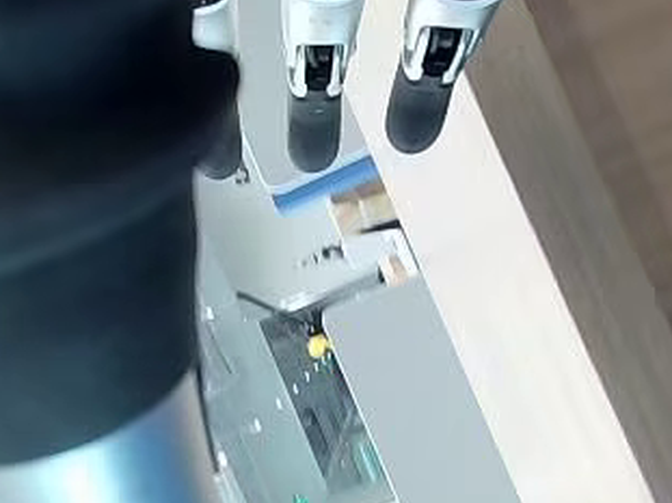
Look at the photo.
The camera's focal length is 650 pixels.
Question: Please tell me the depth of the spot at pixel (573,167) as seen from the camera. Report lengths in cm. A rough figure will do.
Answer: 18

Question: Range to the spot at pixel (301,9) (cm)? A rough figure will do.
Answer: 15

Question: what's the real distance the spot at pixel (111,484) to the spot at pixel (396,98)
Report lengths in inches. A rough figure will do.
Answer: 5

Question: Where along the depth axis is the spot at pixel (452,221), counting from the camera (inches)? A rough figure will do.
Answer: 10

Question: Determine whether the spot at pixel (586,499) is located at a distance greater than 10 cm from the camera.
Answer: yes

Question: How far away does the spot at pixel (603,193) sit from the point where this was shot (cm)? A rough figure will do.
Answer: 18

